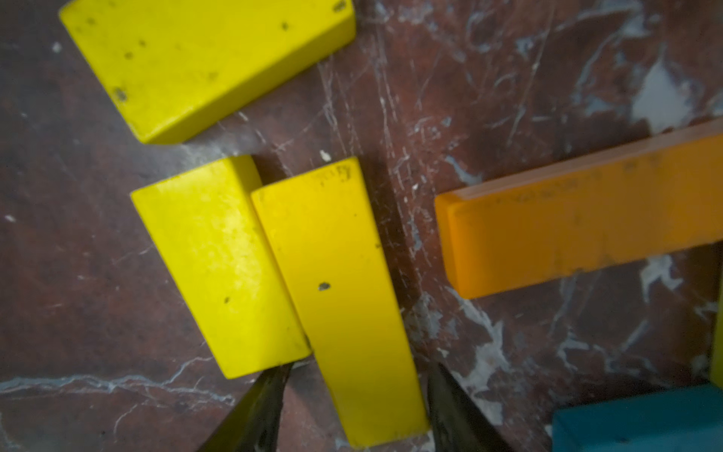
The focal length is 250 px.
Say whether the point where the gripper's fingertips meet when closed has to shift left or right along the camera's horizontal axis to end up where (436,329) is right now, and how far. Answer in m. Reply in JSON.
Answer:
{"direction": "right", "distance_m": 0.030}

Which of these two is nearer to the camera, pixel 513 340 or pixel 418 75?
pixel 418 75

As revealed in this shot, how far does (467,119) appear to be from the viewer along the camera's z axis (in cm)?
7.6

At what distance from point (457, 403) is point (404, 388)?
1.7 cm

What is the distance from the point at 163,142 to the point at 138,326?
0.068 meters

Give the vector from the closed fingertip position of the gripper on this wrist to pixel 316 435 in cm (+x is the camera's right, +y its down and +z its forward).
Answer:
(-1.6, 3.3, 1.4)

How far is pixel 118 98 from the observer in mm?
61

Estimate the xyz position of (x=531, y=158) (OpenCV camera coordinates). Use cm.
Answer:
(5.5, -2.0, 7.8)

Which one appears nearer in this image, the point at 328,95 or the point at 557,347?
the point at 328,95

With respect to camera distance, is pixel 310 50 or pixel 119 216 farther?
pixel 119 216

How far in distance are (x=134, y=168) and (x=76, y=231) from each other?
0.031 m

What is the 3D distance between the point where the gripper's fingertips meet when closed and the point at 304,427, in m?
0.038

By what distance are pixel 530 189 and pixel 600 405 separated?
0.097 meters

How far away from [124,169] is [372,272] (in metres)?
0.083

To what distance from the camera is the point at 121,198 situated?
0.272ft

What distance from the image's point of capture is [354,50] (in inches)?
2.80

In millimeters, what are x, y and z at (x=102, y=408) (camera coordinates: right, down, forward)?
(-105, 71, 106)

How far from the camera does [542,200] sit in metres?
0.067

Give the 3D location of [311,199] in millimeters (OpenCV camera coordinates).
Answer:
(-11, -7, 68)

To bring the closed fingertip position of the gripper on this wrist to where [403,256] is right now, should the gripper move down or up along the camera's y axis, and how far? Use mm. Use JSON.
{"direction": "up", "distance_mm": 41}

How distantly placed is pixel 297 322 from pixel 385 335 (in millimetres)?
27

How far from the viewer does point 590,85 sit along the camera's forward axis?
0.073 meters

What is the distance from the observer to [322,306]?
76 mm

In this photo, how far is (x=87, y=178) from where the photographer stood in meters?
0.081

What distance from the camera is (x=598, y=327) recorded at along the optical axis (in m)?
0.094
